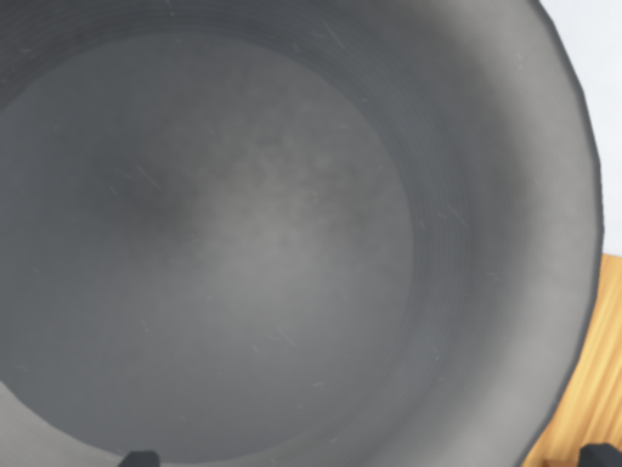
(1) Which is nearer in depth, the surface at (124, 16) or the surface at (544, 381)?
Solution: surface at (124, 16)
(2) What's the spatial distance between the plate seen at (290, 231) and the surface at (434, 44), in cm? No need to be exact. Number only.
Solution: 6
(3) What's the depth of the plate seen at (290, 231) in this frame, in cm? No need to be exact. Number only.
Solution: 18
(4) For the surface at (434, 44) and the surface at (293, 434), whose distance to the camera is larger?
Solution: surface at (293, 434)
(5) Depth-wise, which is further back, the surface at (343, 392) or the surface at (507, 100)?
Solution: surface at (343, 392)
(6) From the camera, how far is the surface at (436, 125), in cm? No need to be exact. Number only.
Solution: 17
